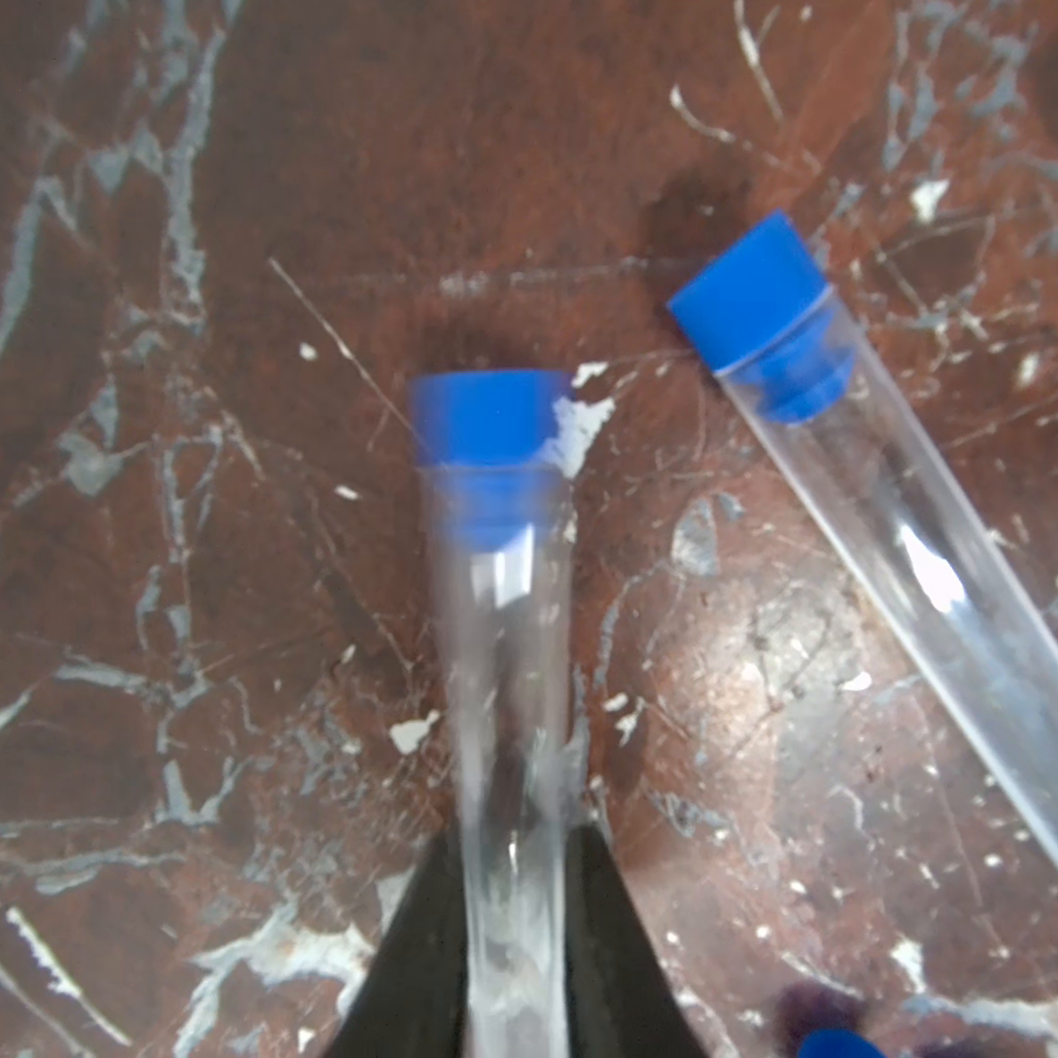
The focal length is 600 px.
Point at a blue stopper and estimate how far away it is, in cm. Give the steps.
Location: (748, 305)
Edges: (721, 255), (831, 403)
Span in pixels = √((831 - 721)² + (403 - 255)²) = 184 px
Actual span ≈ 2.0 cm
Depth = focal length × actual span / span in pixels = 600 × 2.0 / 184 = 6.5 cm
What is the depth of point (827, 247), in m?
0.077
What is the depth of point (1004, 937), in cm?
9.7
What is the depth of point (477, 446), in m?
0.080
